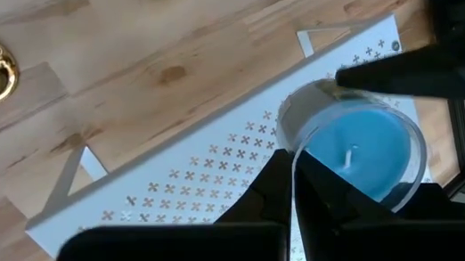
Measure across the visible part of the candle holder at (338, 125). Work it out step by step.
Actual size: about 6.4 cm
Edges: (279, 112), (425, 169)
Apparent size = sqrt((425 - 279)^2 + (169 - 112)^2) = 157 px
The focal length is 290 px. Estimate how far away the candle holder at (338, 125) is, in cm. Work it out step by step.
Distance = focal length * actual size / apparent size = 290 * 6.4 / 157 = 11.8 cm
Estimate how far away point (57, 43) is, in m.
0.285
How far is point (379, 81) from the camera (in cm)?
10.3
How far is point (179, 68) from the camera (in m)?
0.340
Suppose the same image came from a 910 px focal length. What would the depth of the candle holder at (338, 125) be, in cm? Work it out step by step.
Distance = focal length * actual size / apparent size = 910 * 6.4 / 157 = 37.1 cm
